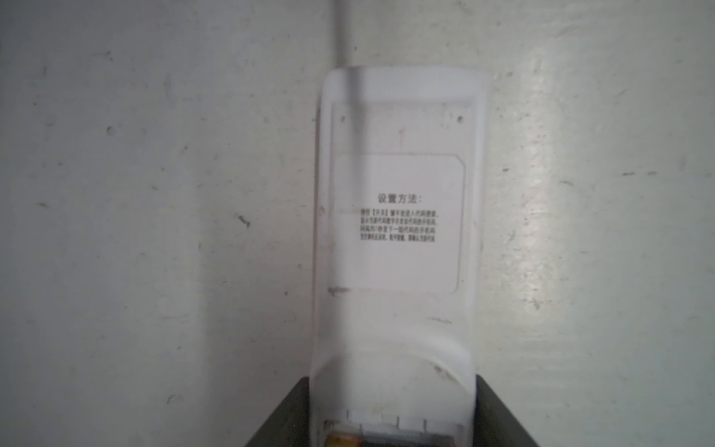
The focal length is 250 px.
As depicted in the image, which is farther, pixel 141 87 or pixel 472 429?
pixel 141 87

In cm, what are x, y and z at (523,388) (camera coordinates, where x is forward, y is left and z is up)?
(8.3, -6.0, -5.6)

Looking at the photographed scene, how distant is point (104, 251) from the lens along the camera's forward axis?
0.121m

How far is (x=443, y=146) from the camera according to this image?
7.9 cm

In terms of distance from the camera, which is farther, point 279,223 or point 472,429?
point 279,223

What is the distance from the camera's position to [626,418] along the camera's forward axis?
0.243ft

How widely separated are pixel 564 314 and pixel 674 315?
35 mm

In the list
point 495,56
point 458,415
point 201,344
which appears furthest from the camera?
point 201,344

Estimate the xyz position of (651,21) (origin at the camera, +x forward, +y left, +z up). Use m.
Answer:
(0.077, -0.095, 0.062)

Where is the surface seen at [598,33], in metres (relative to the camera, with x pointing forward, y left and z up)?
(0.080, -0.080, 0.059)

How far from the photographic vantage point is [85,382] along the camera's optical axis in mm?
124

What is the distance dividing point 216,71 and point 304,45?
3.7 cm

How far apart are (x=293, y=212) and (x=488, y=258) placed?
0.075m

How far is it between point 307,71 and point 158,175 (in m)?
0.074

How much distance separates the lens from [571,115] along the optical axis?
0.266ft

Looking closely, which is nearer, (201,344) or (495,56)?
(495,56)

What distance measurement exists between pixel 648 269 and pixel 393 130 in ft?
0.314

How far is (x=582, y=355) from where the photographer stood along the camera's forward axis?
78 mm

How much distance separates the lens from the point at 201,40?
11.1 centimetres

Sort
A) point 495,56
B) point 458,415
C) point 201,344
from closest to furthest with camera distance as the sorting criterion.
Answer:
1. point 458,415
2. point 495,56
3. point 201,344

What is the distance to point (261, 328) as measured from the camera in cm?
10.5

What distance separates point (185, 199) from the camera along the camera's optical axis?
11.3cm
